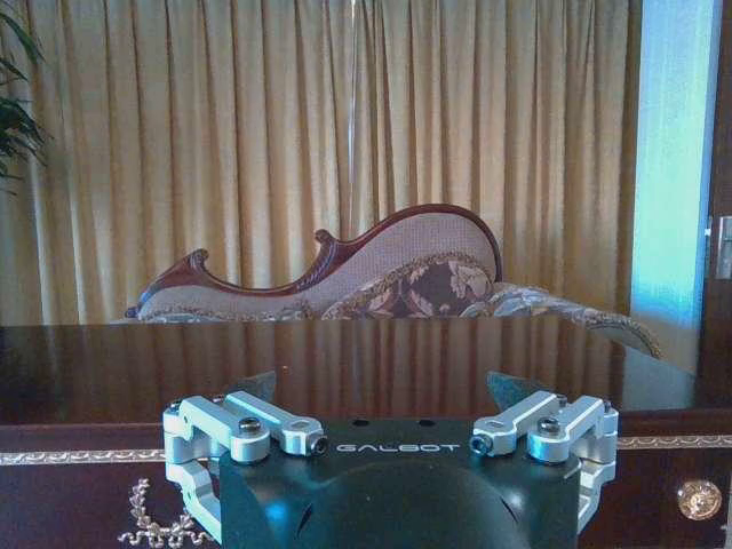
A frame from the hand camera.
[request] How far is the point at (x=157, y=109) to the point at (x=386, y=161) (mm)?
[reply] roughly 1295mm
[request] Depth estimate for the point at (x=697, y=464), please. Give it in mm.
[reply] Roughly 448mm from the viewpoint.
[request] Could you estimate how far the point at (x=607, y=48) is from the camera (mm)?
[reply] 2513mm, roughly.
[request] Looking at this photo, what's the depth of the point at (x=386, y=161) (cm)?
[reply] Close to 253.9cm.
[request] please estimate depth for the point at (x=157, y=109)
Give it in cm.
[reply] Approximately 244.7cm.
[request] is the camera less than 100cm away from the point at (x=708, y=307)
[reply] no
